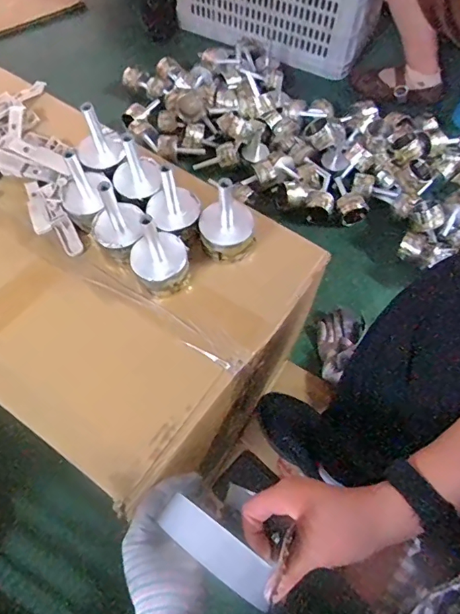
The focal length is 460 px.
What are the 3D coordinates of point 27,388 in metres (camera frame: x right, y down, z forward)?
(-0.209, 0.084, 0.476)

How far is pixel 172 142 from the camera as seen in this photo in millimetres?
1060

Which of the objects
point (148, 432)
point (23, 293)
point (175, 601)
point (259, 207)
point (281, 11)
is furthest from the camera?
point (281, 11)

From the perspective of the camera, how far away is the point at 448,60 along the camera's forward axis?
1136 mm

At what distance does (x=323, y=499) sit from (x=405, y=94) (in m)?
1.161

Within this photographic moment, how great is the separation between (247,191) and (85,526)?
0.704 meters

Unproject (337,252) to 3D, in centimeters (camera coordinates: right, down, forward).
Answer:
(23.9, -12.1, 102.6)

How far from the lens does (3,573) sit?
27.36 inches

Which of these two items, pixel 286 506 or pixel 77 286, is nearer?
pixel 286 506

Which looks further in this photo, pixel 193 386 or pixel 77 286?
pixel 77 286

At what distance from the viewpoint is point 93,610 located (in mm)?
693

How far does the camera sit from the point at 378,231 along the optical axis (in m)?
0.980

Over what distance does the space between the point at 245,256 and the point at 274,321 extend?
9.2 cm

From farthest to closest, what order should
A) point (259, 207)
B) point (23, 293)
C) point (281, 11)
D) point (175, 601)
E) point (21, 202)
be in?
1. point (281, 11)
2. point (259, 207)
3. point (21, 202)
4. point (23, 293)
5. point (175, 601)

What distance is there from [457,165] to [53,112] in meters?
0.871

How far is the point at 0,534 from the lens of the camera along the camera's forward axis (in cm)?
71.6

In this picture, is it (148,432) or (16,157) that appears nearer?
(148,432)

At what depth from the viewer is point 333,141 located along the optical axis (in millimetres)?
1068

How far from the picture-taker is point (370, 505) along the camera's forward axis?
13.87 inches

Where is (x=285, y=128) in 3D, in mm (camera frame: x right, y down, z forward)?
(134, -431, 1116)

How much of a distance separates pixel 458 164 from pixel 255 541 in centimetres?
98.9

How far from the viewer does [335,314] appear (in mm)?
895

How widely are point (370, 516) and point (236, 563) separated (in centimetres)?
11.4
